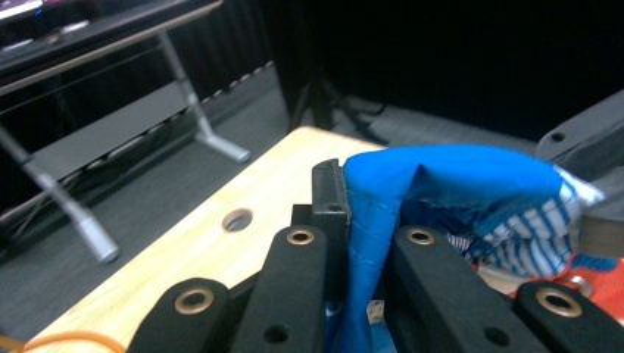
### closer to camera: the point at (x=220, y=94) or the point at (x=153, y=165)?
The point at (x=153, y=165)

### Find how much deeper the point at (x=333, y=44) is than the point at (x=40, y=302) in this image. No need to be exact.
0.5m

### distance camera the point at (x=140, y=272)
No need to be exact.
0.4m

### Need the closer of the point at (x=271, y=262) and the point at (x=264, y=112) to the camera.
The point at (x=271, y=262)

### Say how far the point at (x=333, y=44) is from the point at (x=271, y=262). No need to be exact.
1.8m

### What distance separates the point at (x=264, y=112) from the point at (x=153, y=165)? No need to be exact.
0.7m

